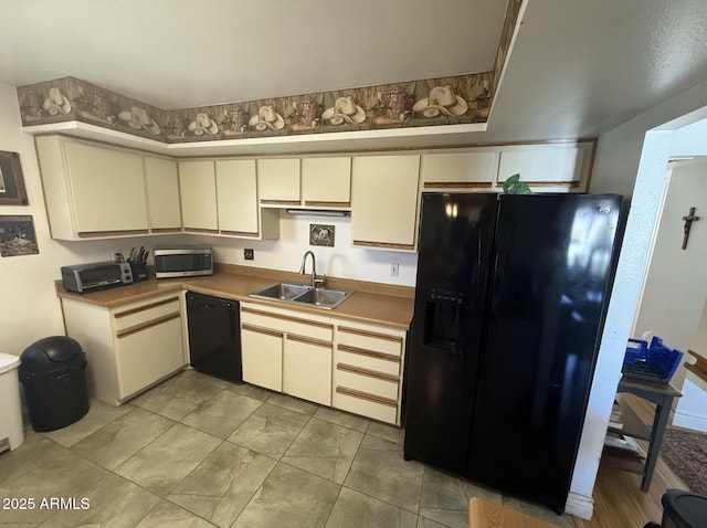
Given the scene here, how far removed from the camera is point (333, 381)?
225cm

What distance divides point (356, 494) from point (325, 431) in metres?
0.52

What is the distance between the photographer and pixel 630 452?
1919 mm

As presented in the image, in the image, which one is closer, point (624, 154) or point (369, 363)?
point (624, 154)

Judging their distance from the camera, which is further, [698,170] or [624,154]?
[698,170]

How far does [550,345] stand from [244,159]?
2.65 m

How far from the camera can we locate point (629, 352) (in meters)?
1.89

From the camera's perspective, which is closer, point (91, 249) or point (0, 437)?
point (0, 437)

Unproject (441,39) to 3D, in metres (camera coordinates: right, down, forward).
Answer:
(0.42, -1.08, 1.37)

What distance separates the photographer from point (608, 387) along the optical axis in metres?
1.47

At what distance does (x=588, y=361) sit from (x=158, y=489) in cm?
245

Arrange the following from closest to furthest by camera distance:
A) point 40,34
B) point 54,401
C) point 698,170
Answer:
point 40,34
point 54,401
point 698,170

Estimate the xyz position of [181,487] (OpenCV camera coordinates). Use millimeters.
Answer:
(-1001, 1304, 1658)

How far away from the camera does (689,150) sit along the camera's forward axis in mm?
1694

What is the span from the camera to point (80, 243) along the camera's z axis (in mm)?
2438

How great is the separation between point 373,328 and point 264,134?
1.70 metres

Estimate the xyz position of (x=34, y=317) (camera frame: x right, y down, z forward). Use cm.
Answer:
(-246, 41, 220)

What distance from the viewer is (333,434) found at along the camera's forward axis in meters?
2.10

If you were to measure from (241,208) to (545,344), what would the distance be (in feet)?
8.27

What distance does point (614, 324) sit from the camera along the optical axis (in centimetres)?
142

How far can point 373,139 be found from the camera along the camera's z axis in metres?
2.01

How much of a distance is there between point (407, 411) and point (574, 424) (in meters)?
0.89

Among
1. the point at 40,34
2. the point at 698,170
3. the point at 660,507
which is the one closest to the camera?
the point at 40,34
